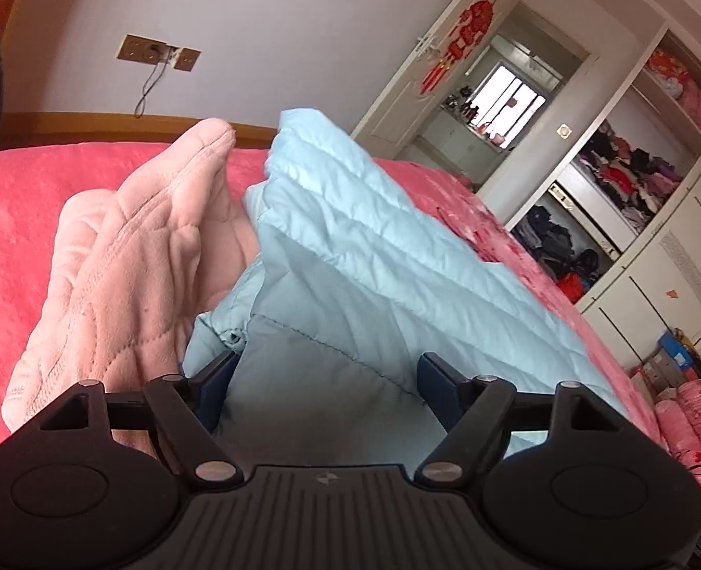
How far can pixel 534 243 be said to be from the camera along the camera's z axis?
2.268 meters

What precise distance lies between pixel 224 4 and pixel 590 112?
2333mm

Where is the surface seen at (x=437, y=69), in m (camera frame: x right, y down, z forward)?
(0.604, -1.434, 2.272)

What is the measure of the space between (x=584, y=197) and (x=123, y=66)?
2440 millimetres

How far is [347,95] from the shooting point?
2005 millimetres

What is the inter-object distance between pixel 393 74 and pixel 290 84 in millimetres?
837

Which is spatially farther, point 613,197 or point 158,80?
point 613,197

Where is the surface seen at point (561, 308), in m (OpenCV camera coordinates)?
(0.662, 0.081, 1.089)

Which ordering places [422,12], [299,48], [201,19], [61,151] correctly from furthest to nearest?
[422,12] > [299,48] > [201,19] > [61,151]

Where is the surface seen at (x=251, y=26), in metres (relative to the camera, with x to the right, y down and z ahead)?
(-0.362, -0.961, 1.181)

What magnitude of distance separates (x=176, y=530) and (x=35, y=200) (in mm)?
240

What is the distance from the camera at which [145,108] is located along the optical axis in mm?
1141

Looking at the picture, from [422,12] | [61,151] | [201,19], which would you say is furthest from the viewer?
[422,12]

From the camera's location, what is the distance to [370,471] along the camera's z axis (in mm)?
63

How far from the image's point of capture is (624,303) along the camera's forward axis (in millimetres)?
1978

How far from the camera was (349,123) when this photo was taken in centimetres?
225.1

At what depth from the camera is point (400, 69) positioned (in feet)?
6.823

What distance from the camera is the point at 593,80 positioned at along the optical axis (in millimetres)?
2058

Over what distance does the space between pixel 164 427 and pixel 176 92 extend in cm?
146.0

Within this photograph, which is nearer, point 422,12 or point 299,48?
point 299,48

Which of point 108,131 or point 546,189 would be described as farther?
point 546,189

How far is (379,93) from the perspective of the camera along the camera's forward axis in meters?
2.196

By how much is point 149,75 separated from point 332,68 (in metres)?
0.986
